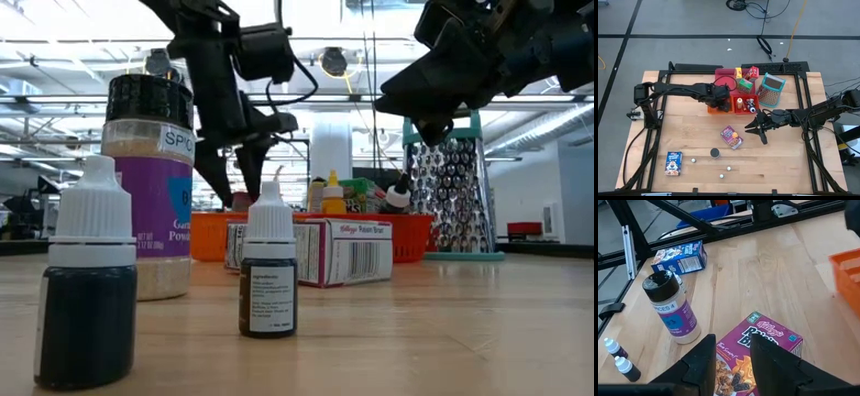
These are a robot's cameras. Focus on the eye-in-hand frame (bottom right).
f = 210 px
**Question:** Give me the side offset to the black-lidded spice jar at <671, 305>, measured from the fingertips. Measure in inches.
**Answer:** 2.5in to the left

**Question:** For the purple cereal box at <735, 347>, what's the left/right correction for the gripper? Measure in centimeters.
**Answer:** 1.7cm to the right

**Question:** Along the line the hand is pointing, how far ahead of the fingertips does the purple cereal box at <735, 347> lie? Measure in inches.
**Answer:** About 4.3in

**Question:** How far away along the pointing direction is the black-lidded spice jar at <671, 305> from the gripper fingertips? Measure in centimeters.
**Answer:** About 16.0cm

